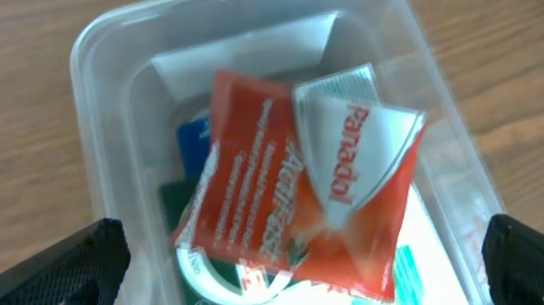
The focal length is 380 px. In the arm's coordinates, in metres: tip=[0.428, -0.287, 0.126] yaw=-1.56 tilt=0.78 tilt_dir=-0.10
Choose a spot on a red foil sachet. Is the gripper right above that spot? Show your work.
Red foil sachet: at (259, 208)
Where the gripper would land: (279, 233)
Offset right in the picture ≈ -0.008 m
Offset up in the picture ≈ 0.010 m
Picture right, in the arm's axes = (cos(yaw), sin(yaw)) = (cos(-1.56), sin(-1.56)) = (0.011, -1.000)
Picture up, in the arm's axes = (-sin(yaw), cos(yaw)) = (1.000, 0.011)
Move = offset right * picture right + offset up * picture up = -0.008 * (0.011, -1.000) + 0.010 * (1.000, 0.011) = (0.010, 0.008) m
Target = tip + move = (0.428, -0.287) + (0.010, 0.008) = (0.438, -0.279) m
Distance to move = sqrt(0.010^2 + 0.008^2) = 0.013 m
Lined up (within 0.02 m)? 0.013 < 0.02, so yes
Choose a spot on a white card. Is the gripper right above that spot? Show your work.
White card: at (259, 57)
Where the gripper would land: (279, 233)
Offset right in the picture ≈ -0.010 m
Offset up in the picture ≈ 0.091 m
Picture right, in the arm's axes = (cos(yaw), sin(yaw)) = (cos(-1.56), sin(-1.56)) = (0.011, -1.000)
Picture up, in the arm's axes = (-sin(yaw), cos(yaw)) = (1.000, 0.011)
Move = offset right * picture right + offset up * picture up = -0.010 * (0.011, -1.000) + 0.091 * (1.000, 0.011) = (0.091, 0.011) m
Target = tip + move = (0.428, -0.287) + (0.091, 0.011) = (0.519, -0.276) m
Distance to move = sqrt(0.091^2 + 0.011^2) = 0.092 m
Lined up (within 0.02 m)? 0.092 >= 0.02, so no
